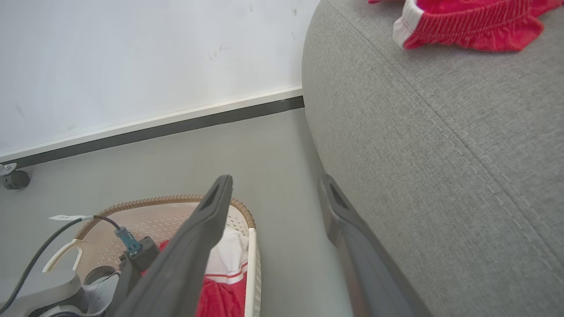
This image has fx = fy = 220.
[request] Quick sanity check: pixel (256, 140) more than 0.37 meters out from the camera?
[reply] yes
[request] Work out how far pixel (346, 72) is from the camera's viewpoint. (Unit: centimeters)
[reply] 22.3 centimeters
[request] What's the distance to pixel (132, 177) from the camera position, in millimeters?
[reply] 570 millimeters
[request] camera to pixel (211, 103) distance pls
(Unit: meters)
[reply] 0.582 meters
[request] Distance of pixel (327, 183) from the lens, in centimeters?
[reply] 10.0 centimeters
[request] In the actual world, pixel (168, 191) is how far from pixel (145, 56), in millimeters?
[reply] 315 millimeters
